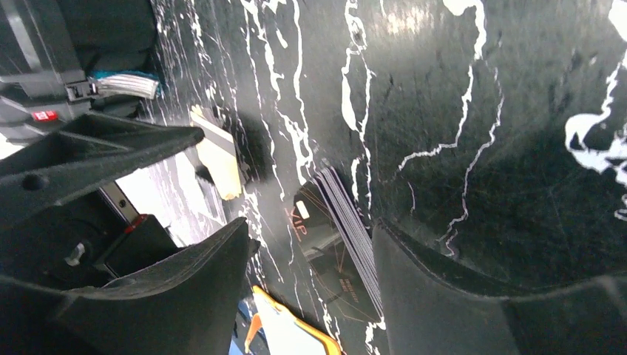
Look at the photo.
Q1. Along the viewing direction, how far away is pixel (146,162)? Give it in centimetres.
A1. 16.8 cm

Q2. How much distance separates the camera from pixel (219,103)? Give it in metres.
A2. 0.297 m

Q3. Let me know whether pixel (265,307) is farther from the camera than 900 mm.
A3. no

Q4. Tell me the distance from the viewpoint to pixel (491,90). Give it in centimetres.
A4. 10.9 cm

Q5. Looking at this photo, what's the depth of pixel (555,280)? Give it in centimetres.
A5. 11.3 cm

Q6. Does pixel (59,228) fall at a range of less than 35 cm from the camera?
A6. yes

